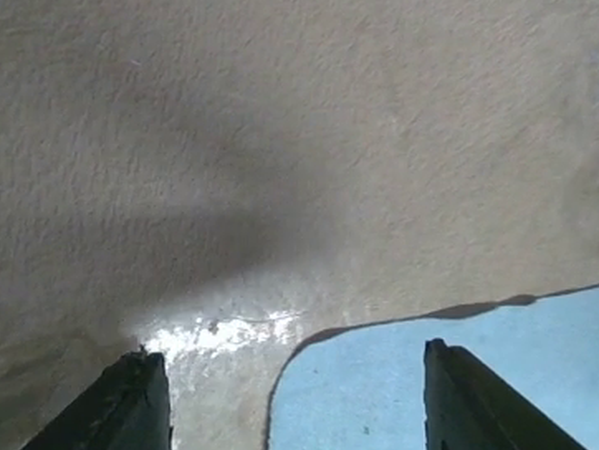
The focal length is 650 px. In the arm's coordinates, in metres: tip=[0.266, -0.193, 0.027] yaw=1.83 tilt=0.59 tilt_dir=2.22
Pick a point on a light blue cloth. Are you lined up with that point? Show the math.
Light blue cloth: pixel (589, 354)
Spot straight below the gripper: (240, 334)
Gap right in the image ≈ 0.100 m
Gap up in the image ≈ -0.036 m
Image right, in the arm's axes = (cos(yaw), sin(yaw)) = (cos(1.83), sin(1.83)) = (-0.256, 0.967)
Image up, in the arm's axes = (-sin(yaw), cos(yaw)) = (-0.967, -0.256)
Move = gap right × image right + gap up × image up = 0.100 × (-0.256, 0.967) + (-0.036) × (-0.967, -0.256) = (0.009, 0.106) m
Goal = tip + move = (0.266, -0.193) + (0.009, 0.106) = (0.275, -0.087) m
Length of the move = √(0.009² + 0.106²) = 0.106 m
Lined up (within 0.02 m)? 0.106 ≥ 0.02, so no
